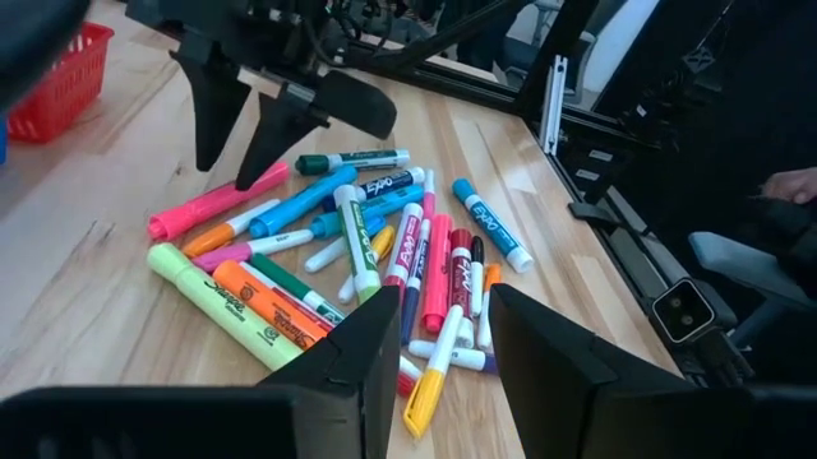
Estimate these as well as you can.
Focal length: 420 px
Input: After mirroring the image left-to-right, is the pink marker near (264, 246) on the left or right side?
Output: Right.
Input: Seen from the wrist camera, if the arm fetches the pink marker near (264, 246) and brings it back to the gripper's starting point, is the trip back a move to the left?
Output: No.
